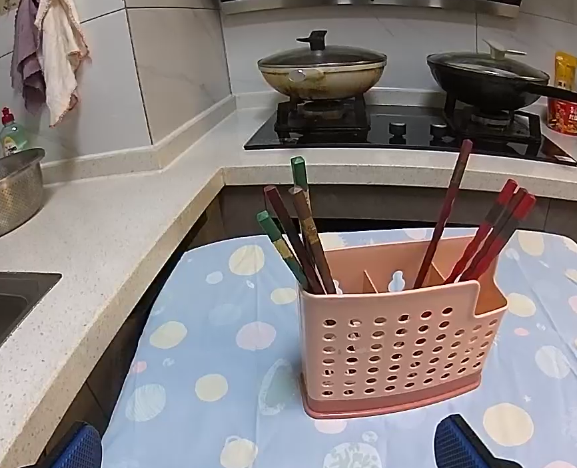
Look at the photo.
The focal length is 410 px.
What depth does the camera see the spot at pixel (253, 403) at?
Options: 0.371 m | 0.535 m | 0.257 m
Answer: 0.371 m
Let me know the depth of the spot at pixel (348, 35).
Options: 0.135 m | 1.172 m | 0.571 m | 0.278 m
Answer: 1.172 m
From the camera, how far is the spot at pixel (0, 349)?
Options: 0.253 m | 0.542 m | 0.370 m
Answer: 0.370 m
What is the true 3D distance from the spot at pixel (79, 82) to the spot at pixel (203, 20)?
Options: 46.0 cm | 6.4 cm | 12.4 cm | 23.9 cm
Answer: 46.0 cm
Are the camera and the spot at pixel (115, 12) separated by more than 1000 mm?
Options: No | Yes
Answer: No
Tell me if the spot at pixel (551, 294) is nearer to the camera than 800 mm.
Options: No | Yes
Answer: Yes
